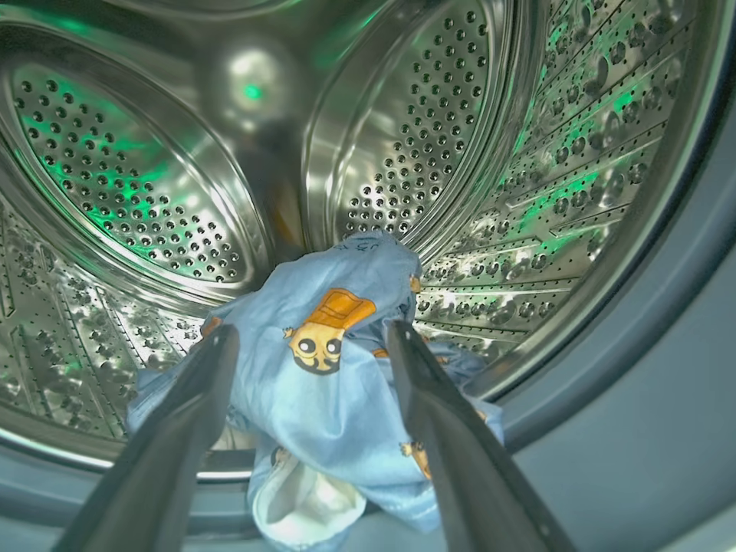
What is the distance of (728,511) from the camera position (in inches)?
4.34

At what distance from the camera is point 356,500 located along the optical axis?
6.97 inches

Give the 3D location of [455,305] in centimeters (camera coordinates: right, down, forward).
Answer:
(8.7, 3.0, 39.9)

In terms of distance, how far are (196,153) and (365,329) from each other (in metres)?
0.293

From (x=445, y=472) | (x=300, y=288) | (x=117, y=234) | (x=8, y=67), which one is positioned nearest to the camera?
(x=445, y=472)

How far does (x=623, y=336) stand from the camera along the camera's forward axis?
0.159 metres

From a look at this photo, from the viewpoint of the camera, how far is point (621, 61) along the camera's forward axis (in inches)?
10.95

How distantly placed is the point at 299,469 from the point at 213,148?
0.327 metres

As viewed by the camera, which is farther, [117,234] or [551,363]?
[117,234]

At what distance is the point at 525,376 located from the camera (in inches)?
7.68

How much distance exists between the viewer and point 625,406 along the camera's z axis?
0.149m

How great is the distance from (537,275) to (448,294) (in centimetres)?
9.7

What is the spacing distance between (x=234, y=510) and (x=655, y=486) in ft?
0.566

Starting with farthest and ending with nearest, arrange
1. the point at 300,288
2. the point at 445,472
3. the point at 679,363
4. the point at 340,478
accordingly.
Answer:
the point at 300,288, the point at 340,478, the point at 679,363, the point at 445,472

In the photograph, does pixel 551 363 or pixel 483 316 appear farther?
pixel 483 316

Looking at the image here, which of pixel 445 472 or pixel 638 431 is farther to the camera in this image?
pixel 638 431

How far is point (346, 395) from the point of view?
19.2cm

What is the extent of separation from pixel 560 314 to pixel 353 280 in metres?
0.106

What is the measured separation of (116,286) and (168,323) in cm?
7.0

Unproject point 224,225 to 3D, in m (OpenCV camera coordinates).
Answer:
(-0.169, -0.059, 0.430)

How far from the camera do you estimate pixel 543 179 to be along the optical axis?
36.0 centimetres

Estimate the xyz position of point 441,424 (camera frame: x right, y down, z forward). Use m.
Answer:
(0.014, 0.028, 0.076)

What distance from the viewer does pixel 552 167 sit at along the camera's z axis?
0.352 m
